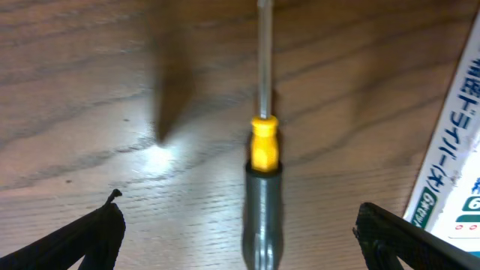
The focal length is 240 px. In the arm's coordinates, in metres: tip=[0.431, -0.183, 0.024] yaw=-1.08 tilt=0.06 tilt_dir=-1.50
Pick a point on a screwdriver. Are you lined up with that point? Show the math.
Screwdriver: at (262, 160)
Where the gripper would land: (234, 173)
Gap right in the image ≈ 0.012 m
Gap up in the image ≈ 0.016 m
Image right, in the arm's axes = (cos(yaw), sin(yaw)) = (cos(-1.08), sin(-1.08)) = (0.471, -0.882)
Image up, in the arm's axes = (-sin(yaw), cos(yaw)) = (0.882, 0.471)
Move = gap right × image right + gap up × image up = 0.012 × (0.471, -0.882) + 0.016 × (0.882, 0.471) = (0.020, -0.003) m
Goal = tip + move = (0.431, -0.183) + (0.020, -0.003) = (0.451, -0.186) m
Length of the move = √(0.020² + (-0.003)²) = 0.02022 m
Lined up (within 0.02 m)? 0.02022 ≥ 0.02, so no
